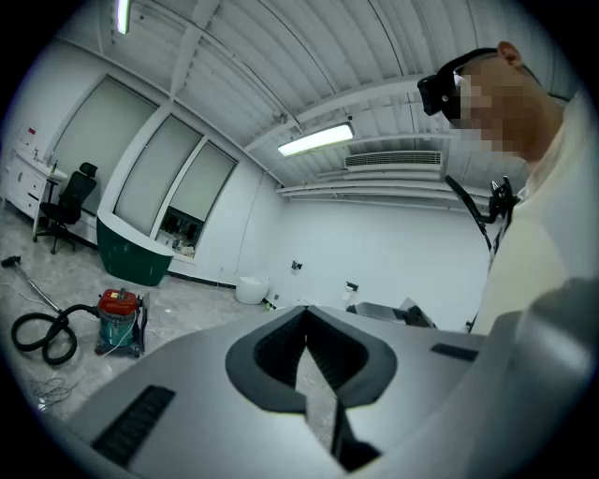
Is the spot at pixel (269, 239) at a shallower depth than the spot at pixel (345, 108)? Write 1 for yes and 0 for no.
0

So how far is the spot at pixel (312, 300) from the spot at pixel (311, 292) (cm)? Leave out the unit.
22

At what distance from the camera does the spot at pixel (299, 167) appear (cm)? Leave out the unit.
272

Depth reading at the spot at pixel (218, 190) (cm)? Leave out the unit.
250

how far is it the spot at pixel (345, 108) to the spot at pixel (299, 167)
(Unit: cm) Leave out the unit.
156

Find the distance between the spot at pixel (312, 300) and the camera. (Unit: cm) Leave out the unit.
211

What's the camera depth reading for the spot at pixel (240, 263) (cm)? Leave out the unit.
291

